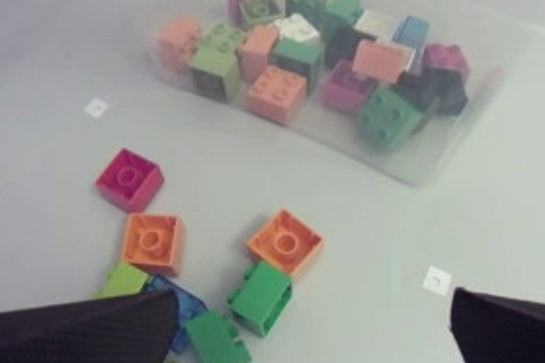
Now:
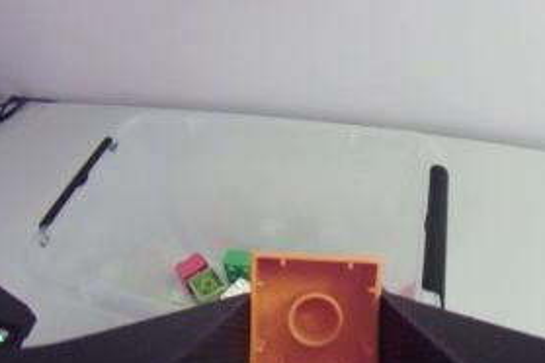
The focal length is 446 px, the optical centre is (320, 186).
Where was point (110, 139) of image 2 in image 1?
out of view
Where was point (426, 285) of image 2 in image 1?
out of view
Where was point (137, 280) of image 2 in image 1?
out of view
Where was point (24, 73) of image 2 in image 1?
out of view
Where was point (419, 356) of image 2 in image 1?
on the gripper
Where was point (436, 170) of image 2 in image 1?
out of view
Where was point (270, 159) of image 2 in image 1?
out of view
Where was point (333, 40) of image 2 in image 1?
out of view
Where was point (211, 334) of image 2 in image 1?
on the gripper
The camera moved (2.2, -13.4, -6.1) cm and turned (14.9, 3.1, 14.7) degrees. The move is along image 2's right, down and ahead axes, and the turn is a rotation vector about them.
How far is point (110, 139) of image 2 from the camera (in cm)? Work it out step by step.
In image 1: out of view, so can't triangulate
Estimated depth ≈ 35.7 cm
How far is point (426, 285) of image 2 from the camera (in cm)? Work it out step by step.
In image 1: out of view, so can't triangulate
Estimated depth ≈ 23.4 cm
